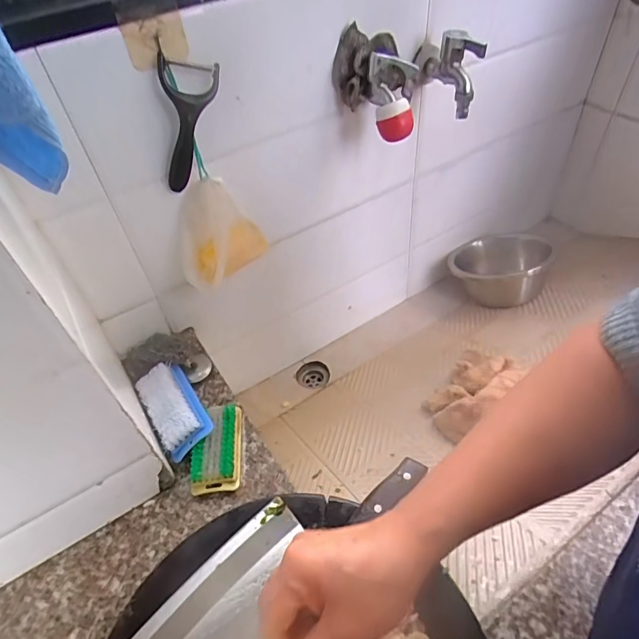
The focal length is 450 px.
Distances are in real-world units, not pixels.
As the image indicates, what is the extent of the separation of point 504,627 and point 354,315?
52.8 centimetres

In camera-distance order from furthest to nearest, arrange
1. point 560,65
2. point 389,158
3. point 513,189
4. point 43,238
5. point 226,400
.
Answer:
point 513,189 → point 560,65 → point 389,158 → point 226,400 → point 43,238

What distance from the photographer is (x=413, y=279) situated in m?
0.87

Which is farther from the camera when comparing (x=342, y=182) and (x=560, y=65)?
(x=560, y=65)

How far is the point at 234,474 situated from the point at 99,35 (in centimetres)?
44.1

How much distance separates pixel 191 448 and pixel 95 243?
0.833ft

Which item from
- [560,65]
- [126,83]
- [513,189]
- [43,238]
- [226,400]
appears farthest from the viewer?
[513,189]

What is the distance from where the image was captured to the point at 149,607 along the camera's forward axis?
15.54 inches

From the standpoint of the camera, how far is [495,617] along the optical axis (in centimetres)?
39.7

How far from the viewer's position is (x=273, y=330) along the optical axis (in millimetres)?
754

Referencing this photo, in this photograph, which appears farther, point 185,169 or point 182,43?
point 185,169

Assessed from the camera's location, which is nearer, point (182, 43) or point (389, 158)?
point (182, 43)

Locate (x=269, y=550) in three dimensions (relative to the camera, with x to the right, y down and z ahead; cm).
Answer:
(-4.6, 21.0, 40.9)

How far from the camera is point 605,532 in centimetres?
43.6

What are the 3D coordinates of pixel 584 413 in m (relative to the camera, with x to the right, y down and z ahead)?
(0.173, 0.062, 0.294)

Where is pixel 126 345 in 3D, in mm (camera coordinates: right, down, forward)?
(-264, 36, 617)

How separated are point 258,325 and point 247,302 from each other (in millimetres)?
57

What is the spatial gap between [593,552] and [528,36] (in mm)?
612

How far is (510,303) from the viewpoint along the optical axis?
0.81 meters

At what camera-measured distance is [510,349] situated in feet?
2.35

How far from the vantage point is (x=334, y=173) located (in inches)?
26.26

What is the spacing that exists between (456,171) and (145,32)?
1.708 feet

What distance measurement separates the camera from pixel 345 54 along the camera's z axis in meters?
0.50
